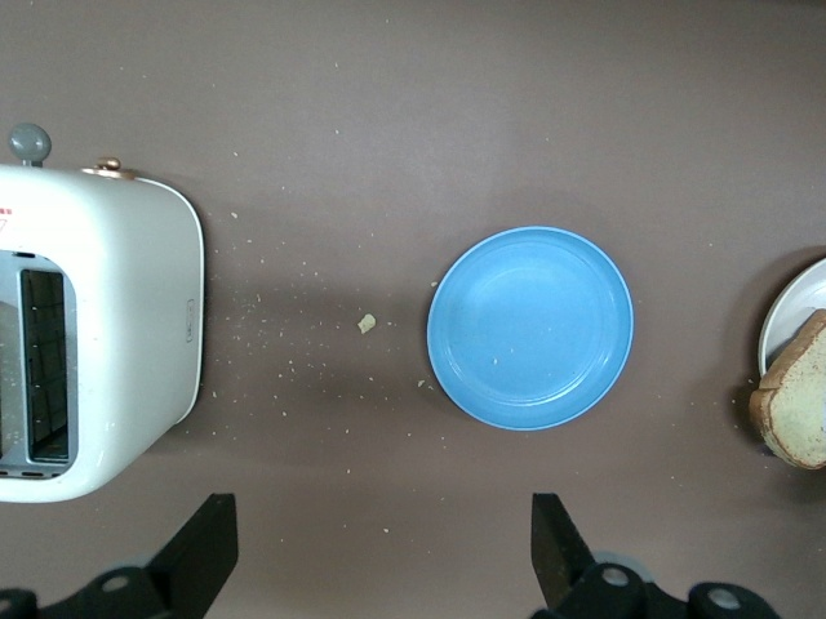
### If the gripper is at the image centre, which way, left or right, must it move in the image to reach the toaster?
Left.

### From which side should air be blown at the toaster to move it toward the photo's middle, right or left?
Left.

